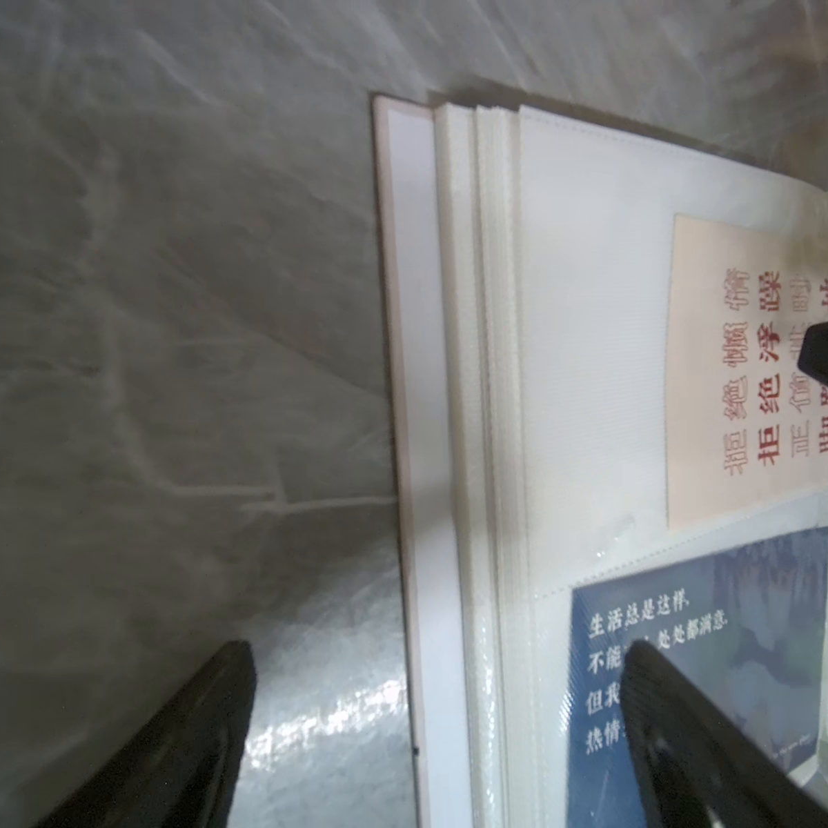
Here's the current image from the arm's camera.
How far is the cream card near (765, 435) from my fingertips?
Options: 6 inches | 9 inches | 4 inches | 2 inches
6 inches
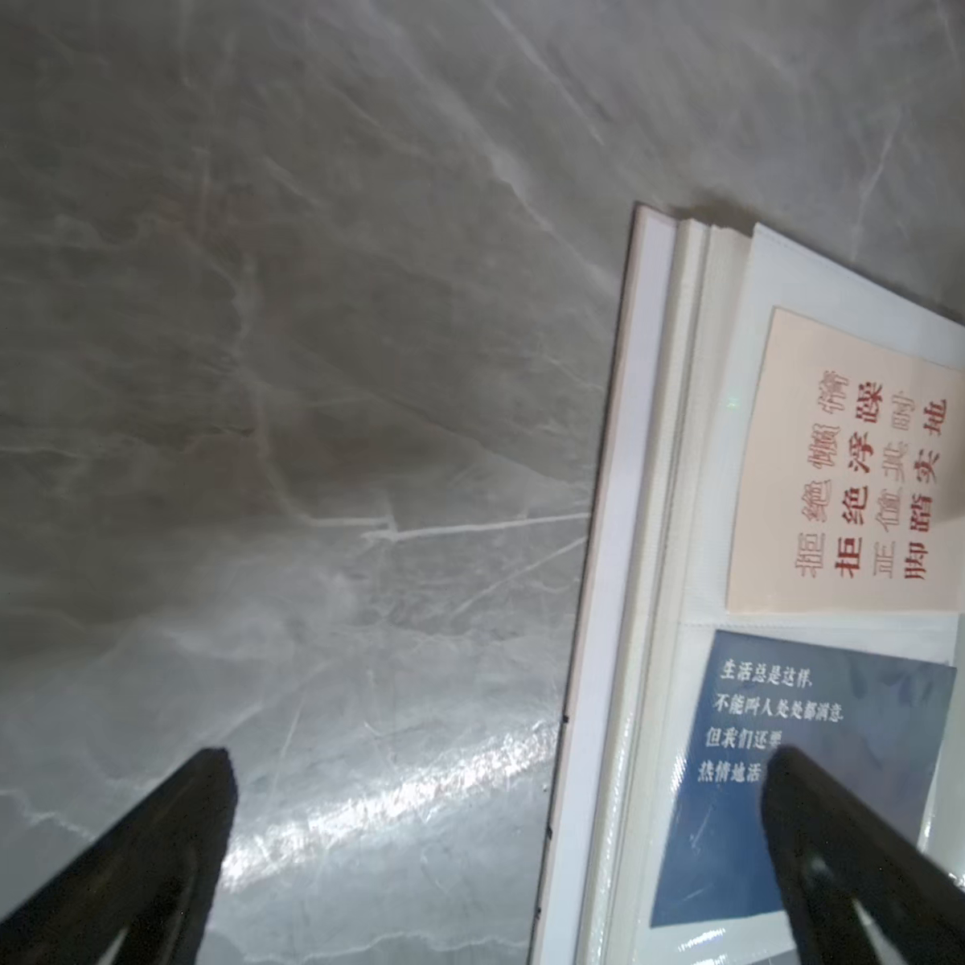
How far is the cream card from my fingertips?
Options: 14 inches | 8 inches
8 inches
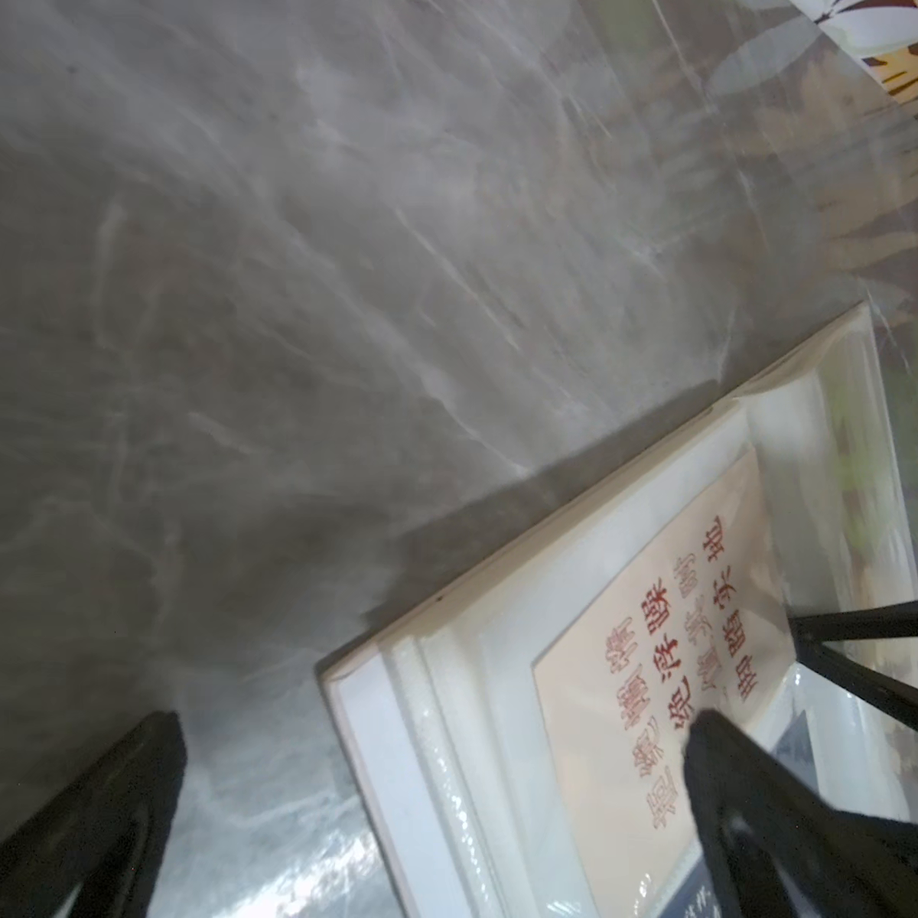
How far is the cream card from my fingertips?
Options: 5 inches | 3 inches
5 inches
